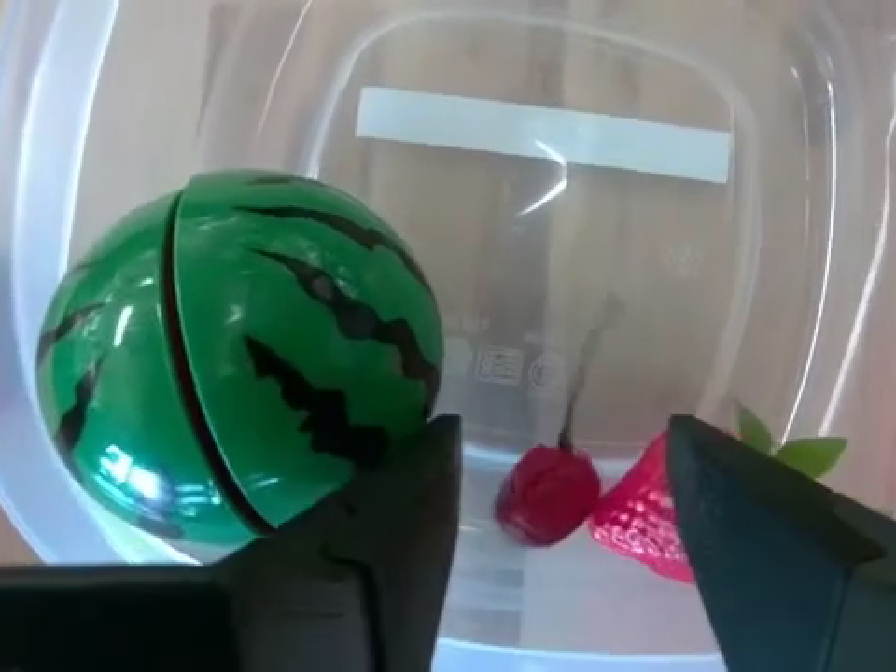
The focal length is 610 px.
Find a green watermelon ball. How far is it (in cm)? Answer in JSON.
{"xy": [239, 355], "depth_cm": 7.9}
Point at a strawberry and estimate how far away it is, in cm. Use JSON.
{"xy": [639, 527], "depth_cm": 12.1}
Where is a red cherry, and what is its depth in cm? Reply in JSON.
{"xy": [546, 490], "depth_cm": 12.5}
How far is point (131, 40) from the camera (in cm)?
14.3
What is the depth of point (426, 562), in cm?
7.9
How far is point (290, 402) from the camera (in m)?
0.080
